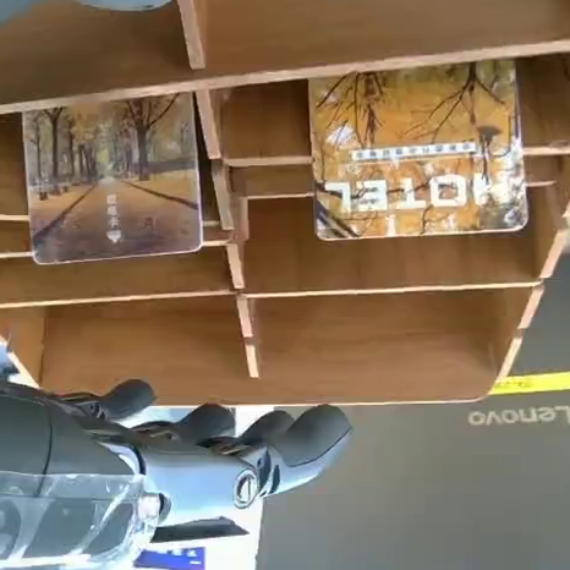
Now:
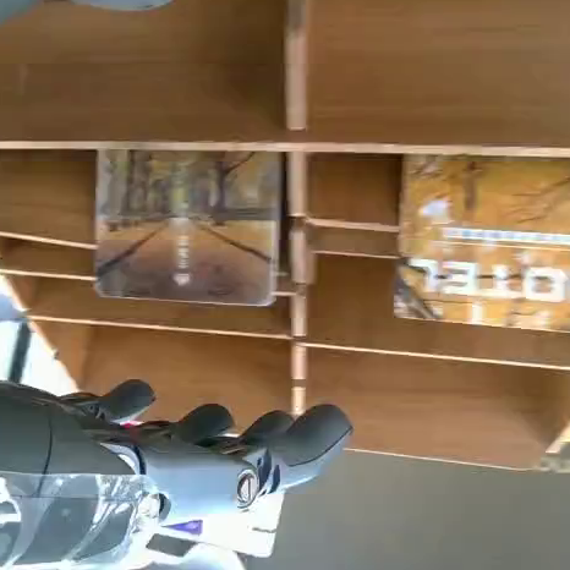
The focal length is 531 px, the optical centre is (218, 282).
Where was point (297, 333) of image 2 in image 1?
[238, 284]
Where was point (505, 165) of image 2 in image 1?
[399, 87]
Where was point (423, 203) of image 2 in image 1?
[330, 131]
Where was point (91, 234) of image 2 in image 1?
[23, 207]
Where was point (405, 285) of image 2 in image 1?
[324, 209]
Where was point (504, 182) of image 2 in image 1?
[400, 103]
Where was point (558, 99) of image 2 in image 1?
[433, 14]
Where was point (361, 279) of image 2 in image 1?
[294, 230]
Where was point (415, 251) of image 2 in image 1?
[328, 176]
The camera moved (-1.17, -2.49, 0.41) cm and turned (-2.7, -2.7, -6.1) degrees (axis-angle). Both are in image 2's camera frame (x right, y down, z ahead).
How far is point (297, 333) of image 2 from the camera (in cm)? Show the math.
Match in image 1: (238, 284)
Lens distortion: small
With the camera's turn undone = (238, 284) rotated by (2.7, 2.7, 6.1) degrees = (264, 262)
Disparity in y = 262 − 333 = -71 px
Pixels from centre = 262 − 282 = -20 px
Depth = (focal length × move down − pixels from centre × move ahead) / disparity = (531 × (-2.49) − (-20) × 0.41) / (-71) = (-1322.19 − (-8.2)) / (-71) = -1313.99 / (-71) = 18.5 cm
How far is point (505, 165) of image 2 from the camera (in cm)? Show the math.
Match in image 1: (399, 87)
Lens distortion: small
With the camera's turn undone = (399, 87) rotated by (2.7, 2.7, 6.1) degrees = (453, 77)
Disparity in y = 77 − 165 = -88 px
Pixels from centre = 77 − 282 = -205 px
Depth = (focal length × move down − pixels from centre × move ahead) / disparity = (531 × (-2.49) − (-205) × 0.41) / (-88) = (-1322.19 − (-84.05)) / (-88) = -1238.14 / (-88) = 14.1 cm
